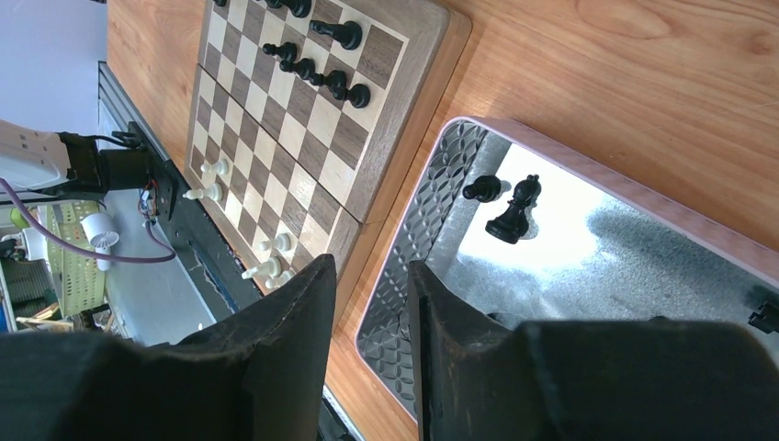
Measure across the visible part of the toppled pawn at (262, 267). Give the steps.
Actual size ≈ 2.7 cm
Opposite edges: (249, 269), (280, 266)
Size in the image = √((280 - 249)² + (269 - 266)²) = 31 px
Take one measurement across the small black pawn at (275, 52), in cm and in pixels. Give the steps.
Actual size ≈ 2.5 cm
Opposite edges: (263, 52), (297, 52)
Size in the image = 297 - 263 = 34 px
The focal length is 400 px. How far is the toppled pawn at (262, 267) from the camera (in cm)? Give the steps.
Distance = focal length · actual size / size in the image = 400 · 2.7 / 31 = 34.8 cm
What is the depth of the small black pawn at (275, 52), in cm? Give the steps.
Distance = focal length · actual size / size in the image = 400 · 2.5 / 34 = 29.4 cm
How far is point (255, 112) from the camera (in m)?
0.35
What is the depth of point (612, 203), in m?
0.19
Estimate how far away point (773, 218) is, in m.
0.15
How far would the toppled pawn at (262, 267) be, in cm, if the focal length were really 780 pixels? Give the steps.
Distance = focal length · actual size / size in the image = 780 · 2.7 / 31 = 67.9 cm
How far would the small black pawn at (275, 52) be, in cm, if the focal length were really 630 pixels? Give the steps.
Distance = focal length · actual size / size in the image = 630 · 2.5 / 34 = 46.3 cm
